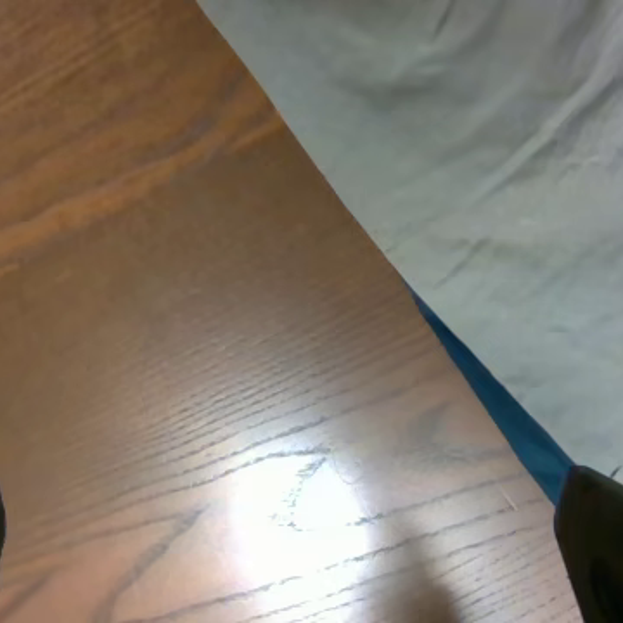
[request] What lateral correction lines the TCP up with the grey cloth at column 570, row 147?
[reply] Approximately 6.0 inches right.
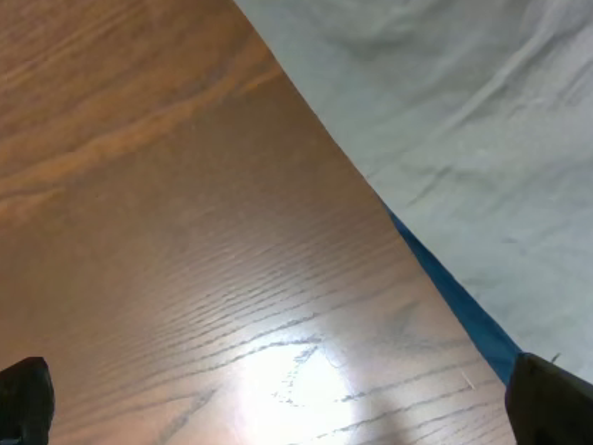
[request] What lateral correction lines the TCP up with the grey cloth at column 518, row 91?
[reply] Approximately 6.0 inches right.
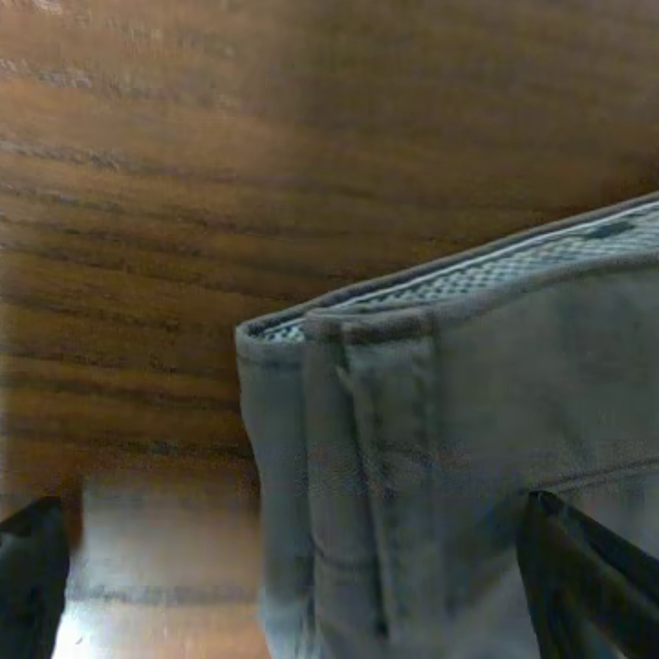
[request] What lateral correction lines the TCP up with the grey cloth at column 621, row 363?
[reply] Approximately 2.4 inches right.
